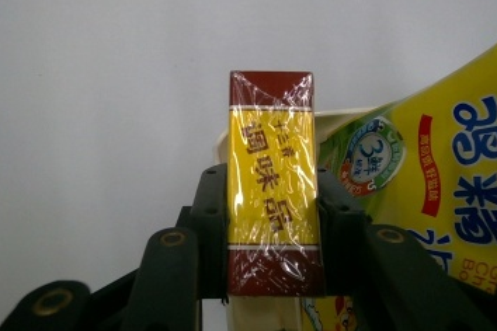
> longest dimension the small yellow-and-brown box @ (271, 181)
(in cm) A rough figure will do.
Probably 6cm.
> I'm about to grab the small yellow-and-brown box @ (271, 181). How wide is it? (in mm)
Something like 25mm.
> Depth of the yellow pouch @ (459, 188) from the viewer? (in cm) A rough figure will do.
The camera is 8cm from the yellow pouch @ (459, 188).
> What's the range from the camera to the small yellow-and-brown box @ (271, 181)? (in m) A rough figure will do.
Roughly 0.09m.
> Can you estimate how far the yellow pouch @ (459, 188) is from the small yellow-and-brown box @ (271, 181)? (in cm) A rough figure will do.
About 5cm apart.
